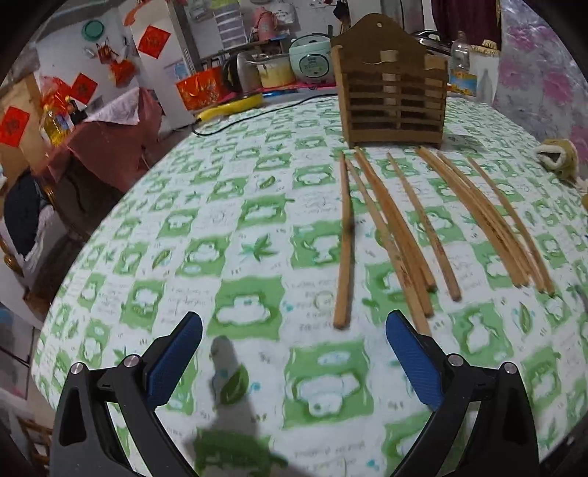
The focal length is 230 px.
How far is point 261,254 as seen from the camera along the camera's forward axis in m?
0.162

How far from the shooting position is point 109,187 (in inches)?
43.32

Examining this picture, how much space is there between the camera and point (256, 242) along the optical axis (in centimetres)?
17.1

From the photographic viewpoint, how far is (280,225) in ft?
0.593

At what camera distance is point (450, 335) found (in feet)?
0.325

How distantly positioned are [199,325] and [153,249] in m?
0.123

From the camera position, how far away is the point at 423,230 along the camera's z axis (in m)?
0.156

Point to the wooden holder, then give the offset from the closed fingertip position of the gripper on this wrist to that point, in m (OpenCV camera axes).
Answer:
(391, 79), offset (0.116, -0.238, 0.064)

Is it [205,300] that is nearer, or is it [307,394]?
[307,394]

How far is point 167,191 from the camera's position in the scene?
0.270 meters

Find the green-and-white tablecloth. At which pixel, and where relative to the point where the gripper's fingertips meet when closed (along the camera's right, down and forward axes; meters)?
(250, 235), offset (-0.036, -0.046, 0.048)

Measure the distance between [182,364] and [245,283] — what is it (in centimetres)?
7.2

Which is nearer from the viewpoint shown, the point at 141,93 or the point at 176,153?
the point at 176,153

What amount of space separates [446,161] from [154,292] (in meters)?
0.337

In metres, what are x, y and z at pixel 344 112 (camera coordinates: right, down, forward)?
(0.062, -0.173, 0.243)

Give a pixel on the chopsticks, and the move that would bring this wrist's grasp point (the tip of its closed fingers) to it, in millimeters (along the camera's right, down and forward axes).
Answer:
(404,235), offset (81, -45, 23)

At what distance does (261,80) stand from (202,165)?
0.828 m

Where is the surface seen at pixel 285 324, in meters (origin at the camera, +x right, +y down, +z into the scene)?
(-0.006, 0.042, 0.123)

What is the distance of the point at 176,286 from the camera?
0.152m

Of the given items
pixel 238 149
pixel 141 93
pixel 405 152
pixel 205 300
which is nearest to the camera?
pixel 205 300
